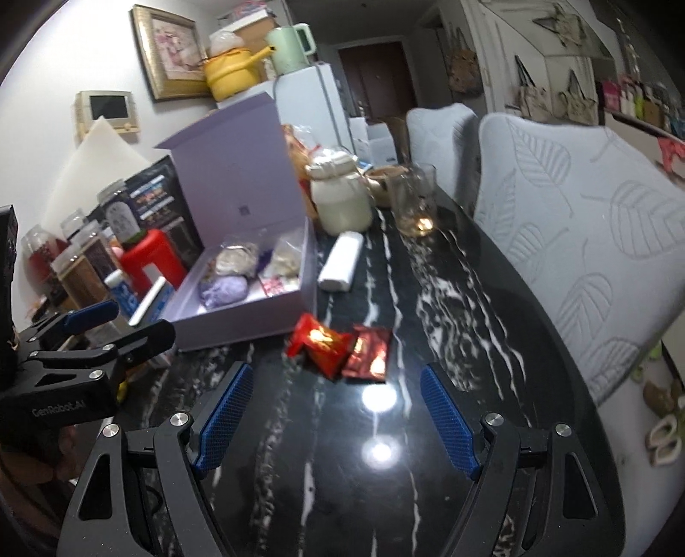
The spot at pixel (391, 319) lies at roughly 29.7 cm from the camera.
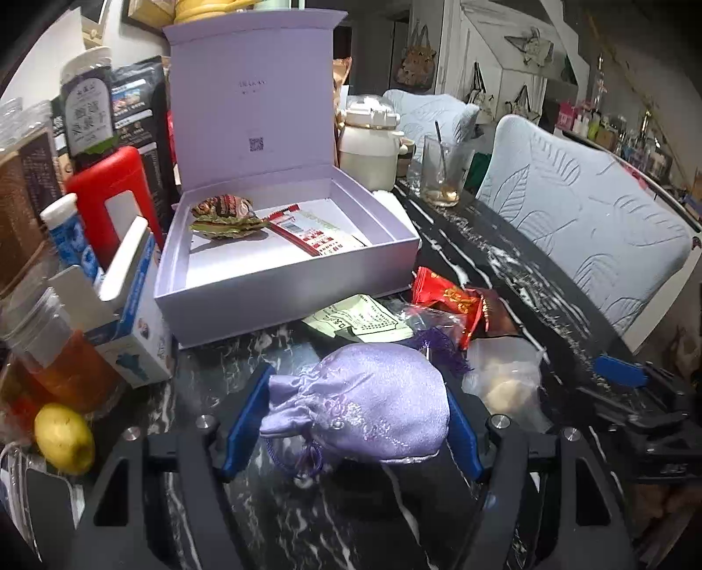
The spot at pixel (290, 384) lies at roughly 9.4 cm from the camera.
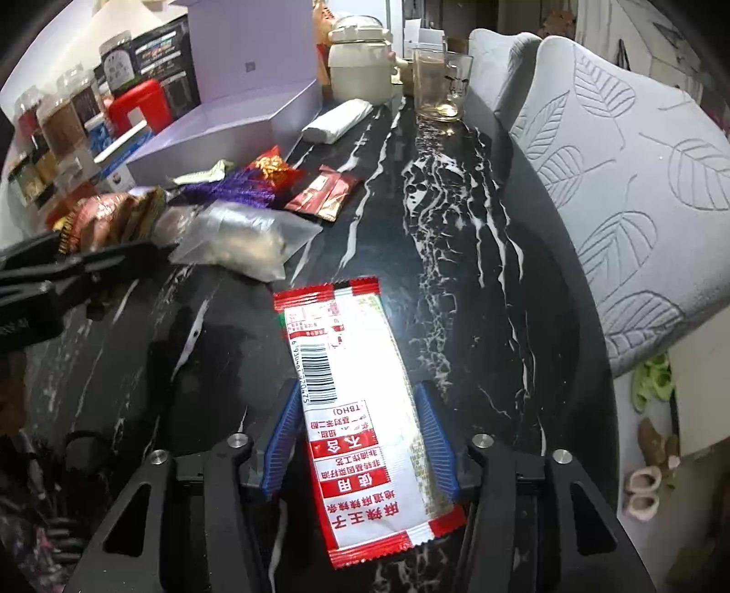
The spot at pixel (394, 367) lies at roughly 12.7 cm from the camera.
